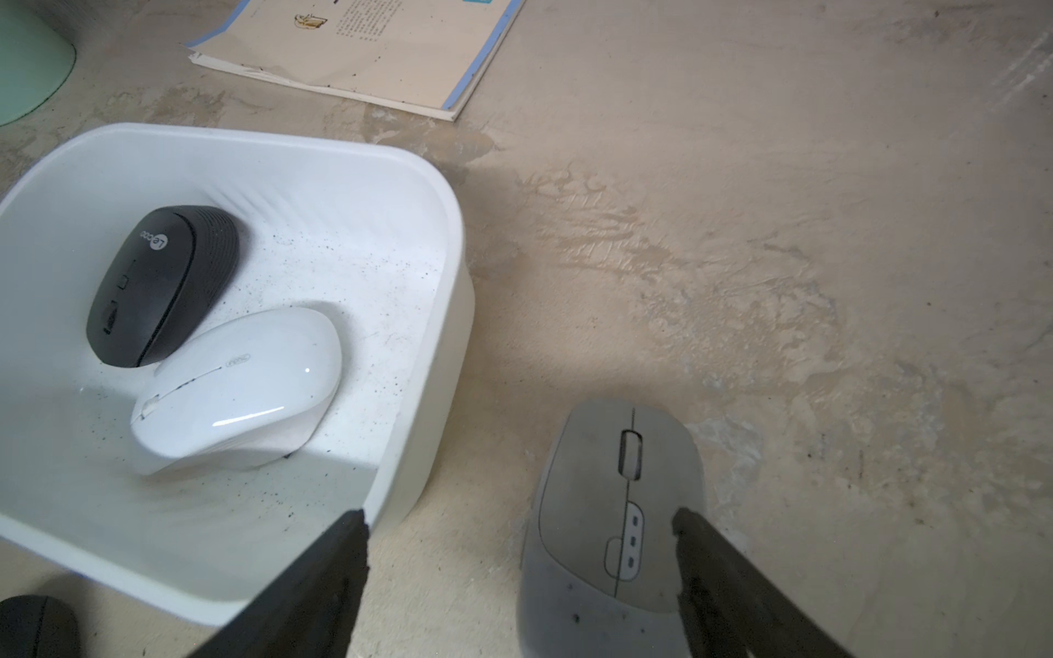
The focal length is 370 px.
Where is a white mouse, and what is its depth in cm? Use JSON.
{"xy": [232, 405], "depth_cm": 17.1}
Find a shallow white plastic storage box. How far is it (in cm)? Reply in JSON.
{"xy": [349, 213], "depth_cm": 20.5}
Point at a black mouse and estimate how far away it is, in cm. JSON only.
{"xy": [173, 266], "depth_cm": 20.8}
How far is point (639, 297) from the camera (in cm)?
19.4
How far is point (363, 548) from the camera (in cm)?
9.4
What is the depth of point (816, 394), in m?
0.17
